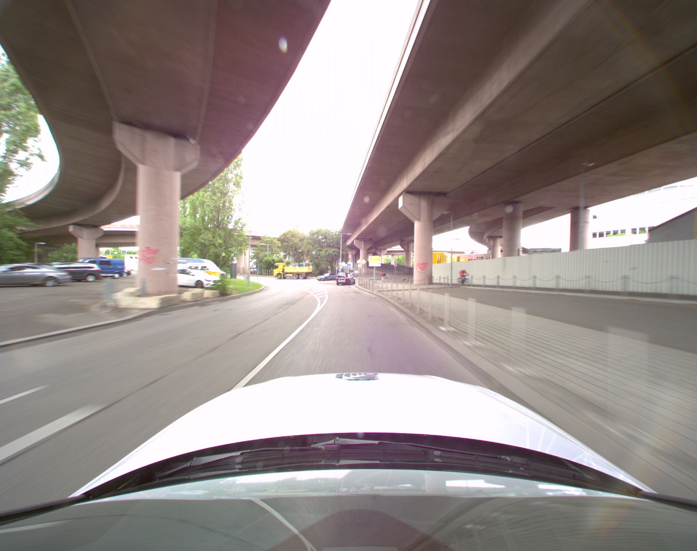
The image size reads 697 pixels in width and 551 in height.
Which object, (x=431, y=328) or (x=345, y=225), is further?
(x=345, y=225)

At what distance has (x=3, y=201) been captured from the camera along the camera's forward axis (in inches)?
1133

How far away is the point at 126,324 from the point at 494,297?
15.5 m

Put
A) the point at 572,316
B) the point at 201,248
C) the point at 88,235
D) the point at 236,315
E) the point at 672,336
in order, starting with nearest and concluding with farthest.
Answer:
the point at 672,336 → the point at 572,316 → the point at 236,315 → the point at 88,235 → the point at 201,248

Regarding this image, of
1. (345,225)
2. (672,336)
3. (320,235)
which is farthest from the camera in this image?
(345,225)

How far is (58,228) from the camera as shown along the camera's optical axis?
46.6 meters

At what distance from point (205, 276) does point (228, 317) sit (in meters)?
13.1

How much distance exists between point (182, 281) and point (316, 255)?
1736 inches

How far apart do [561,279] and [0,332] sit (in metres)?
25.7

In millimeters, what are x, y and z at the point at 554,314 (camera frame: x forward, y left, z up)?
(8362, -6452, -1278)

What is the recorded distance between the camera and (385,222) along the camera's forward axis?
48403 mm

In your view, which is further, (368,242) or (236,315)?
(368,242)

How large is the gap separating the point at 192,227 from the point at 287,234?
20363mm

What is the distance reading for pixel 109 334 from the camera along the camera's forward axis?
688 centimetres

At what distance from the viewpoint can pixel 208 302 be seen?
14181 mm

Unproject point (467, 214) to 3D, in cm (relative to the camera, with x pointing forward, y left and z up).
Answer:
(4077, -1788, 911)

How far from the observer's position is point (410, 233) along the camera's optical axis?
68143 mm

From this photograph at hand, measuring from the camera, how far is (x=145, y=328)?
7.61 m

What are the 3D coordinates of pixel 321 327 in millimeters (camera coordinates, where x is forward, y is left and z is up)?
(7731, 939, -1557)

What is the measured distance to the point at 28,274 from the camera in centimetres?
1607

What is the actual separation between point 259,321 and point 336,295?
37.3ft

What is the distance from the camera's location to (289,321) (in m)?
8.71

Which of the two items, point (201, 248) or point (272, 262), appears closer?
point (201, 248)
